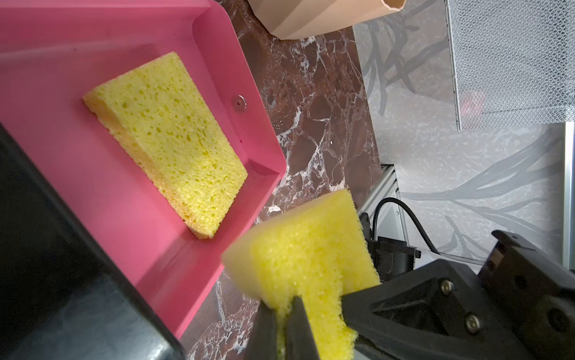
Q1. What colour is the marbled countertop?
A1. Reddish brown with pale veins

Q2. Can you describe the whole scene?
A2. A black gripper holds a yellow sponge near a pink tray or drawer, which has another yellow sponge lying in it. Beneath is a brown marbled surface, with a faceted peach-coloured container and a metal mesh item nearby. The background is pale with a grey branch-like pattern.

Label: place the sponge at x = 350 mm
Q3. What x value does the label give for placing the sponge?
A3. The label gives an x value of 350 mm.

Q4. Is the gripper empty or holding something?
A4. Holding something

Q5. Using depth, how far is the surface at <487, 308> from the pink drawer at <41, 40>?
A5. roughly 256 millimeters

Q6. Estimate how far from the lens the pink drawer at <41, 40> is.
A6. roughly 124 millimeters

Q7. The surface at <212, 225> or the surface at <33, 146>, farther from camera?
A7. the surface at <212, 225>

